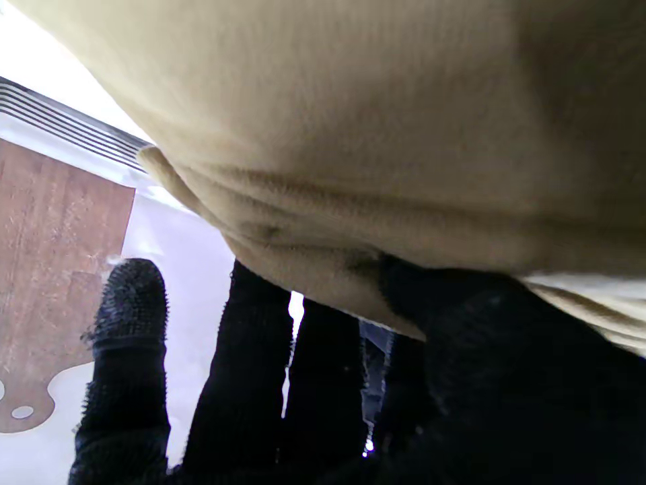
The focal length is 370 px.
Question: Quick one: how much further out is the surface at (200,242) than the surface at (398,121)? No need to be exact.
Answer: From the viewpoint, the surface at (200,242) is farther than the surface at (398,121) by approximately 54 cm.

Question: i need the depth for the surface at (58,369)
No need to be exact.
Answer: The surface at (58,369) appears at a camera distance of 42 cm.

Question: How far does the camera sit from the surface at (317,200)? No need to be exact.
Answer: Measured from the camera, the surface at (317,200) is 8 cm away.

Question: depth from camera for the surface at (44,213)
No need to be exact.
Answer: The surface at (44,213) is at a depth of 40 cm.

Question: Please tell me the depth of the surface at (68,121) as seen from the camera. No need to be exact.
Answer: The camera's distance to the surface at (68,121) comes out to 42 cm.

Question: Depth to the surface at (182,335), please. No need to be exact.
Answer: The surface at (182,335) appears at a camera distance of 58 cm.

Question: how far is it the surface at (58,369) to the surface at (398,121)
No need to be exact.
Answer: The distance from the surface at (58,369) to the surface at (398,121) is 51 cm.

